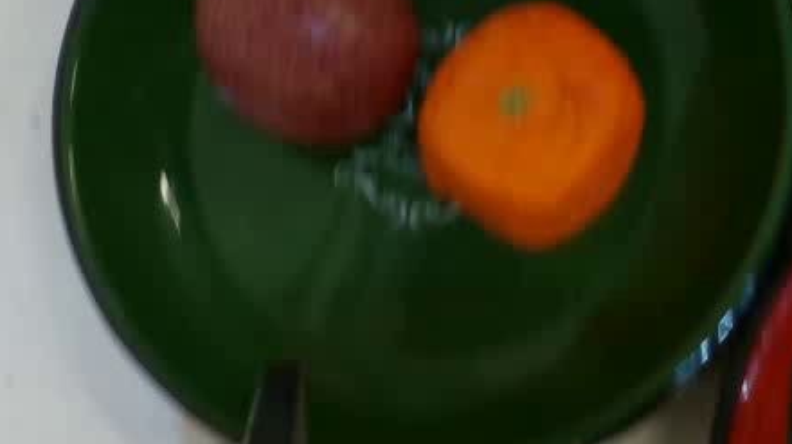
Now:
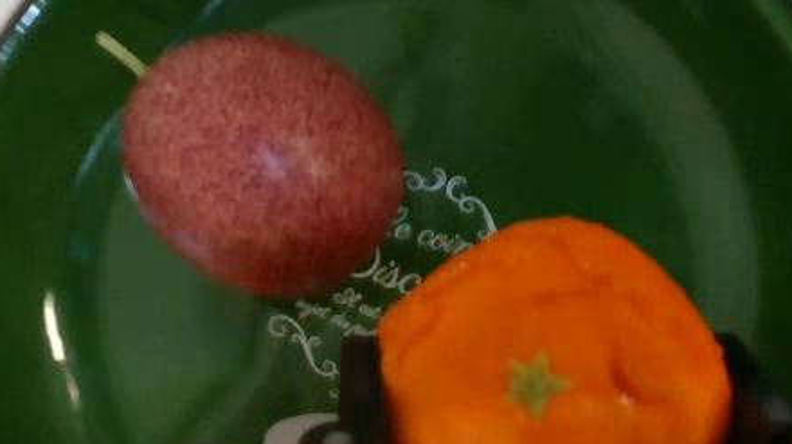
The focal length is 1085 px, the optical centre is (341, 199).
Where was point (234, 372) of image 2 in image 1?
[317, 214]
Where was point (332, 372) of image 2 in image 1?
[391, 200]
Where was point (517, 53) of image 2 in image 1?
out of view
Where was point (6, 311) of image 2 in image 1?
[130, 201]
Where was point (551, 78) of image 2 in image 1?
out of view
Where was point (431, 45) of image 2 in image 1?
out of view
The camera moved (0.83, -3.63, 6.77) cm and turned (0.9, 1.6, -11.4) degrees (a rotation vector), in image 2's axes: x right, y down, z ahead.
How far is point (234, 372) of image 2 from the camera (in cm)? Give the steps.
Same point in image 1: (317, 214)
Lens distortion: small
Without the rotation = (317, 214) rotated by (-0.9, -1.6, 11.4) degrees = (283, 223)
Parallax in y = 223 - 372 = -149 px
Pixels from centre = 223 - 199 = 24 px
Depth = (focal length · move down - pixels from centre · move ahead) / parallax = (1085 · (-3.63) - 24 · 6.77) / (-149) = (-3938.55 - 162.48) / (-149) = -4101.03 / (-149) = 27.5 cm
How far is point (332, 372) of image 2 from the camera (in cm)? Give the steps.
Same point in image 1: (391, 200)
Lens distortion: small
Without the rotation = (391, 200) rotated by (-0.9, -1.6, 11.4) degrees = (358, 224)
Parallax in y = 224 - 372 = -148 px
Pixels from centre = 224 - 199 = 25 px
Depth = (focal length · move down - pixels from centre · move ahead) / parallax = (1085 · (-3.63) - 25 · 6.77) / (-148) = (-3938.55 - 169.25) / (-148) = -4107.8 / (-148) = 27.8 cm
